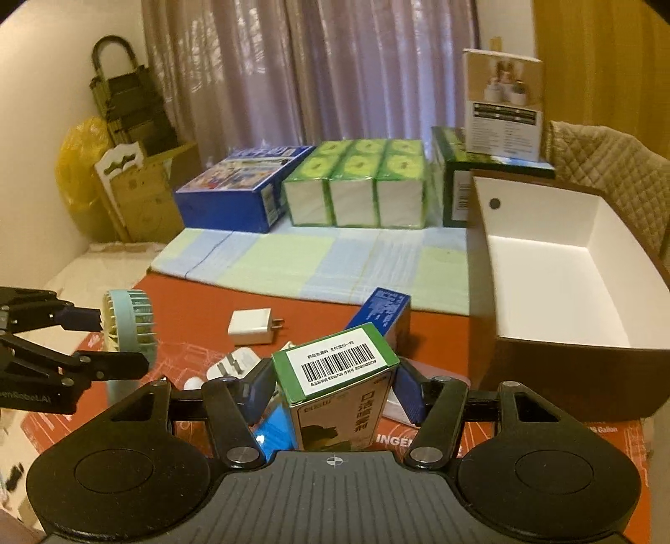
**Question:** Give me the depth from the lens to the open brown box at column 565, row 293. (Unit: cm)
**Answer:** The open brown box at column 565, row 293 sits 36.1 cm from the camera.

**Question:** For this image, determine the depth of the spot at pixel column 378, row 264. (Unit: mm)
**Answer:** Seen from the camera, the spot at pixel column 378, row 264 lies at a depth of 465 mm.

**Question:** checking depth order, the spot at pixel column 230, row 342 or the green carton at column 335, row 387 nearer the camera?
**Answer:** Of the spot at pixel column 230, row 342 and the green carton at column 335, row 387, the camera is closer to the green carton at column 335, row 387.

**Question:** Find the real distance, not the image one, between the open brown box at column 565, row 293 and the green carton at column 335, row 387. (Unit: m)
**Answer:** As the crow flies, the open brown box at column 565, row 293 to the green carton at column 335, row 387 is 0.417 m.

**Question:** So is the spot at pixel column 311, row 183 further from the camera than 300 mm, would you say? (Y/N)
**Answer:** Y

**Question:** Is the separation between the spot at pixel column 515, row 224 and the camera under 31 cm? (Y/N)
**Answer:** N

